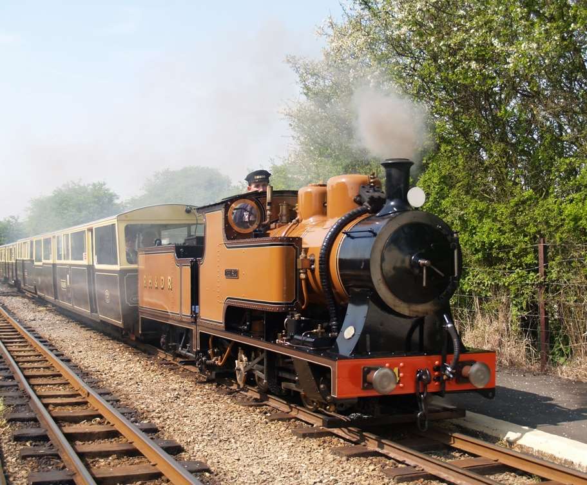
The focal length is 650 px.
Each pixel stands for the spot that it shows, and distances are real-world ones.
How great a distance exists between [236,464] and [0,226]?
78758 millimetres

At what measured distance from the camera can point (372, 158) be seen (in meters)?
12.8

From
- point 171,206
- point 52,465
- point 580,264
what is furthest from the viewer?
point 171,206

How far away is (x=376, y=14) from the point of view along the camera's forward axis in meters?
11.0

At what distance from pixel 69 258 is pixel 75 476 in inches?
459

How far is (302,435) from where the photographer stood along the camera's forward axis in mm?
5660

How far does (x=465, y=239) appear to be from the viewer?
974 centimetres

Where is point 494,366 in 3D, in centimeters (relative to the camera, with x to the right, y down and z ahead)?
(178, 110, 573)

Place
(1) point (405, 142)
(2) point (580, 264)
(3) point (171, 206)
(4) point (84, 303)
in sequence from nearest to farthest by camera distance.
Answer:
(2) point (580, 264)
(1) point (405, 142)
(3) point (171, 206)
(4) point (84, 303)

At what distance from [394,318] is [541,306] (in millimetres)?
3725

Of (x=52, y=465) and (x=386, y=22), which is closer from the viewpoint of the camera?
(x=52, y=465)

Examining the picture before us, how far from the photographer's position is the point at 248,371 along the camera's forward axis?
7.09 m

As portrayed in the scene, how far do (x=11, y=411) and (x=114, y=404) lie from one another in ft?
3.39

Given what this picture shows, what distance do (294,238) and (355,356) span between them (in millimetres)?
1449

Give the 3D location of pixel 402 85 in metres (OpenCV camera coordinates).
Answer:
(1.78, -2.57, 10.60)

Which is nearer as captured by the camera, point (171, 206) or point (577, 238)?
point (577, 238)

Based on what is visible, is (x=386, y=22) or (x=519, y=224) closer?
(x=519, y=224)

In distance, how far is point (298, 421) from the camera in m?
6.25

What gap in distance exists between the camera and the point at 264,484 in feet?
14.9

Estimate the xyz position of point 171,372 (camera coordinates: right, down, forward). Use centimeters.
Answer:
(-170, 180, 897)

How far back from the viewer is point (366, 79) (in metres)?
11.5

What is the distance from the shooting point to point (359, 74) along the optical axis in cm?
1195

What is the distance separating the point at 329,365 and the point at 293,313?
1.14 m
